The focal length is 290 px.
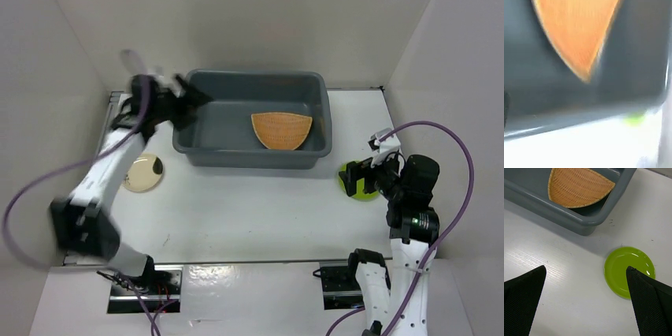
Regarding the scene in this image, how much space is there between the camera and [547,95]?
488 millimetres

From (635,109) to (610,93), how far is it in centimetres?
10.7

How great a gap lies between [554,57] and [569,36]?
4.4 centimetres

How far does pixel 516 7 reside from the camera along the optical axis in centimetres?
42.7

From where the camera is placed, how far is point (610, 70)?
59.4 cm

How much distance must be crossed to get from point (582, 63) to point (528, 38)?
10.4 cm

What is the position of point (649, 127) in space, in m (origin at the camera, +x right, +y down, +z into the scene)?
(0.171, 0.120, 0.814)

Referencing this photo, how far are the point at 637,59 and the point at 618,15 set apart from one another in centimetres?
10.2

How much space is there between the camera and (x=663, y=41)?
53.5cm

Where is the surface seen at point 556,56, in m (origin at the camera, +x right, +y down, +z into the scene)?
(-0.054, -0.048, 0.502)

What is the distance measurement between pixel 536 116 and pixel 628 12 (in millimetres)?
337

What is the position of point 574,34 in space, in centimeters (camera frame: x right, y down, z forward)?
(-2.3, -8.6, 50.2)

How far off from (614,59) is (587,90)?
8.5cm

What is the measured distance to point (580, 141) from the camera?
23.08 inches

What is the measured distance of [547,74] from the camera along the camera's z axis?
1.613ft

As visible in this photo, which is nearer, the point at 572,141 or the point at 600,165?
the point at 572,141

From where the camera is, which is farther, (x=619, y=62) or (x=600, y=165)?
(x=600, y=165)

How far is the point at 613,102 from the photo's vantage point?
486mm

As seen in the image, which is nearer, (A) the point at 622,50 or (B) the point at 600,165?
(A) the point at 622,50

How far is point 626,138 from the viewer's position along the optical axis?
725 mm

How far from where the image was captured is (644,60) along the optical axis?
1.819ft
